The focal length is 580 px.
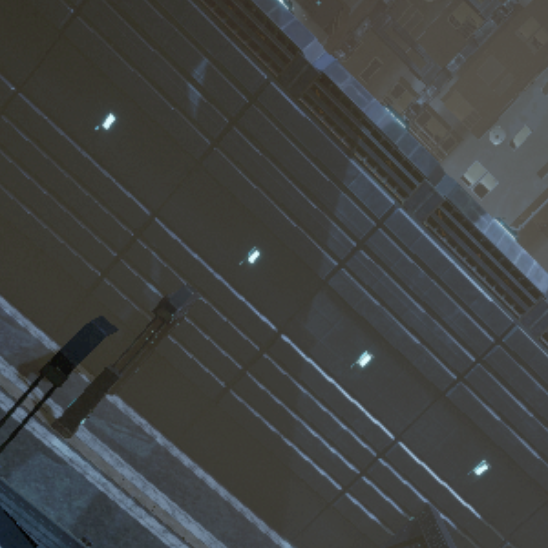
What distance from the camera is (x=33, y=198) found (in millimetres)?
21187

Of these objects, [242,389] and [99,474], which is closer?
[99,474]

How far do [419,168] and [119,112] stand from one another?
1044 centimetres

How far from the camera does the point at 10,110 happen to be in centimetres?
2107

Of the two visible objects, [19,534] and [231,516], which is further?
[231,516]

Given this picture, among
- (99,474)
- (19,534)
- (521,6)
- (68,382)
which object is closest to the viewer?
(19,534)

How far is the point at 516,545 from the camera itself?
21417mm

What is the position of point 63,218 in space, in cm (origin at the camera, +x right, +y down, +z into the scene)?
(-734, -175, 2116)

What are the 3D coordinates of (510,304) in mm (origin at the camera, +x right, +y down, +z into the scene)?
(8649, 1232, 21211)

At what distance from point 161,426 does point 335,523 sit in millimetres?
7702

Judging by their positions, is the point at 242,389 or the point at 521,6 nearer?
the point at 242,389

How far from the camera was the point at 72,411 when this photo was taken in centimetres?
1659

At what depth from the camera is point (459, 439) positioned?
21.1 m

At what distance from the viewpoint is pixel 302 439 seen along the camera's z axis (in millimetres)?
21164

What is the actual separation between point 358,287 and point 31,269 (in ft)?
38.5

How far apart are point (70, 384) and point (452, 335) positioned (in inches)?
532

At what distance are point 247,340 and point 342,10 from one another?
18.2 meters

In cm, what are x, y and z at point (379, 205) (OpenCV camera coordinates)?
(363, -218, 2065)

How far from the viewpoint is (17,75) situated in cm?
2122

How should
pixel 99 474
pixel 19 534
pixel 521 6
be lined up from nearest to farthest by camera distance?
pixel 19 534
pixel 99 474
pixel 521 6

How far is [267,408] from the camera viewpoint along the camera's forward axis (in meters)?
21.2

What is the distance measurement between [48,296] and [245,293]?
23.5 feet

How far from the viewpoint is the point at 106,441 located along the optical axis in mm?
18206
